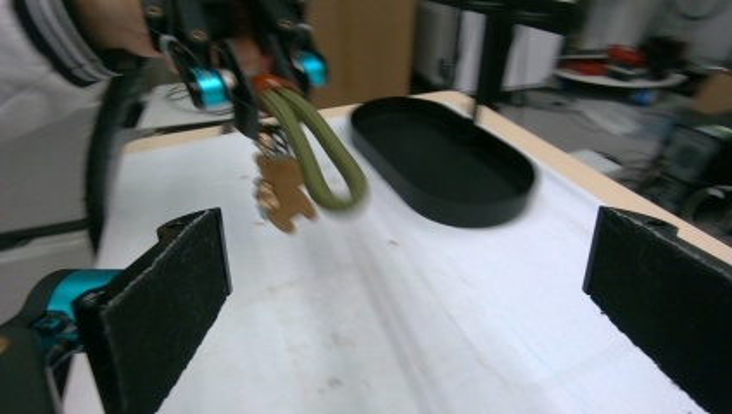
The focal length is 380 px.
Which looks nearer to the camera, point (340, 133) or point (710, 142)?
point (340, 133)

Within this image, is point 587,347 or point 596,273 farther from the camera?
point 587,347

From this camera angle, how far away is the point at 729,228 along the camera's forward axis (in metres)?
1.33

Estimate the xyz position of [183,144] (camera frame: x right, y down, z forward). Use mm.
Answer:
(-257, -88, 529)

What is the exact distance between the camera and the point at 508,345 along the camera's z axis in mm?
269

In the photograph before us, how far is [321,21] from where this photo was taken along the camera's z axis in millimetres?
1742

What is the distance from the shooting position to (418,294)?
0.31 meters

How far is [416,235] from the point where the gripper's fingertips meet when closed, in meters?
0.26

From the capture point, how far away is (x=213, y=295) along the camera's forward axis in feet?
0.28

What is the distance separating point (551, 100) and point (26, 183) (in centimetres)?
283.9

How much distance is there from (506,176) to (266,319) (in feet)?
1.04

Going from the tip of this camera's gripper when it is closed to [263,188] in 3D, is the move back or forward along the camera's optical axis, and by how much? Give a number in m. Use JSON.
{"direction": "forward", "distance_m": 0.100}

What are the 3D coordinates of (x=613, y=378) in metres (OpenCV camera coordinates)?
(0.166, 0.115, 0.249)

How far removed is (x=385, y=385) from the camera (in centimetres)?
24.6

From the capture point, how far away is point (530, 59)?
211.1cm

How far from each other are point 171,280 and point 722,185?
1.75 meters

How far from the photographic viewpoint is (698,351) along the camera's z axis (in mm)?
62

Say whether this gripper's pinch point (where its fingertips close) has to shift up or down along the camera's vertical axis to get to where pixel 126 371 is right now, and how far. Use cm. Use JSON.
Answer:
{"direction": "down", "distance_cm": 1.8}

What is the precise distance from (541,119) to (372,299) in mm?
2195

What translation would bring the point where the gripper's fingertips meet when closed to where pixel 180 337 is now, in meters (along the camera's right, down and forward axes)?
(-0.044, 0.019, -0.041)

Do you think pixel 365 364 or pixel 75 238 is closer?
pixel 365 364

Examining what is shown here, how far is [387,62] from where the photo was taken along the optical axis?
1991mm

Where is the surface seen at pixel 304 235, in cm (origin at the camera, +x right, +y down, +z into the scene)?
(-6.0, 2.8, 36.8)

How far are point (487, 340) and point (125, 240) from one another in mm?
341

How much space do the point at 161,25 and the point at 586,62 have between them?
292.0 centimetres

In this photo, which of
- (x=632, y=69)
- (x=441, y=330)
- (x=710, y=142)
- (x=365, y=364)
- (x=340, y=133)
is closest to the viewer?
(x=365, y=364)

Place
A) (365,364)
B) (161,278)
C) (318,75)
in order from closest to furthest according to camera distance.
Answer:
(161,278)
(318,75)
(365,364)
